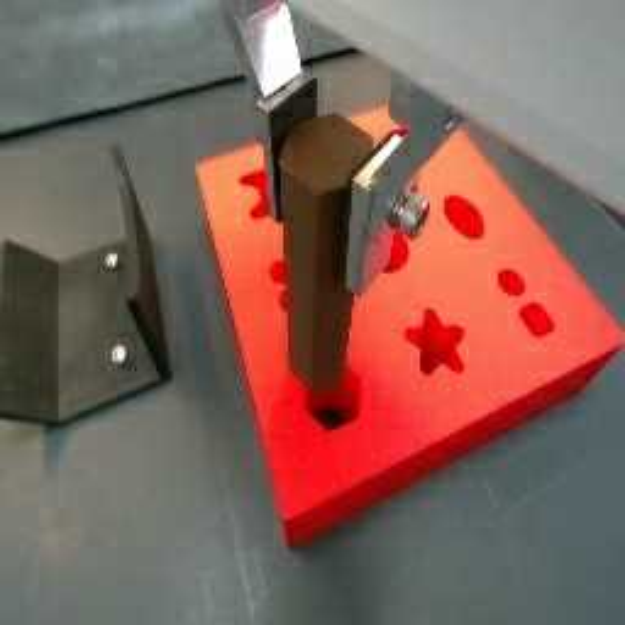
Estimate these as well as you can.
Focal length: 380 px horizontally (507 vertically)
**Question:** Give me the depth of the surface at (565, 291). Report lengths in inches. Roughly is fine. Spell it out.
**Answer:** ten inches

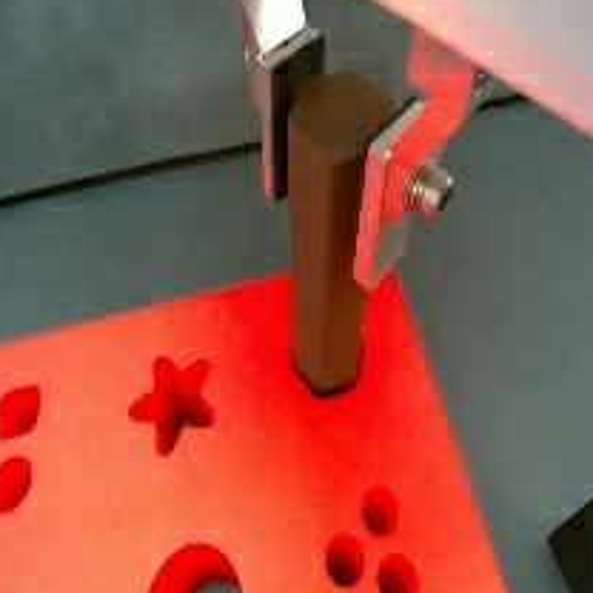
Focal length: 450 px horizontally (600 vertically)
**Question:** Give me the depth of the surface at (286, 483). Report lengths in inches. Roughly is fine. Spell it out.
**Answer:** seven inches

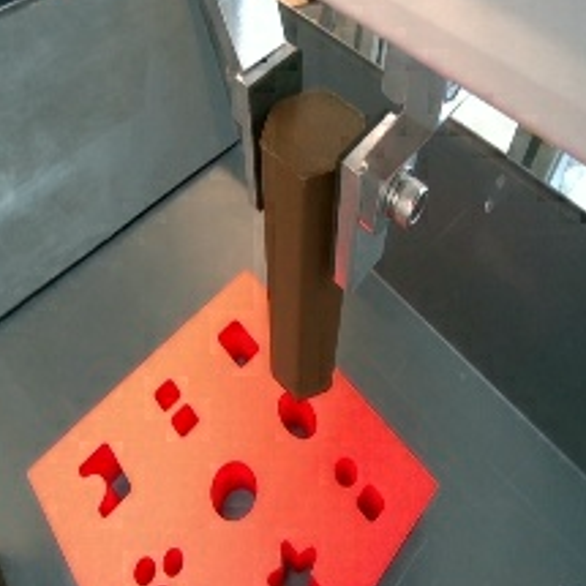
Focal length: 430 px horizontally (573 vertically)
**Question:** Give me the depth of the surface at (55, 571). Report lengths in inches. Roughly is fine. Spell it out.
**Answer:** thirteen inches

